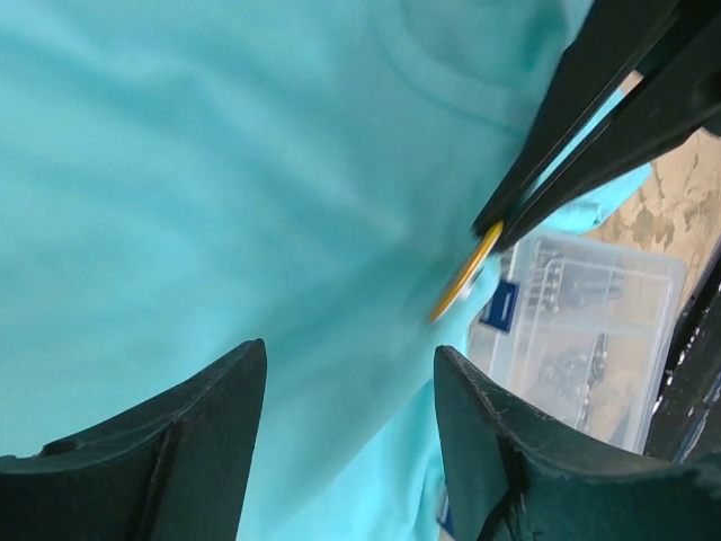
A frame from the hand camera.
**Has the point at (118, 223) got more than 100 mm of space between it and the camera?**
Yes

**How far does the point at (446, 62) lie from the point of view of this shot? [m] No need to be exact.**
It's 0.25 m away.

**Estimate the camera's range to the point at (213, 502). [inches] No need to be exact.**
Its depth is about 4 in.

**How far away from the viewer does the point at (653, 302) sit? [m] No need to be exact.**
That's 0.29 m.

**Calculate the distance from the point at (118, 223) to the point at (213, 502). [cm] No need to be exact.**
It's about 14 cm.

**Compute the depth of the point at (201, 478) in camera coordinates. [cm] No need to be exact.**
9 cm, roughly.

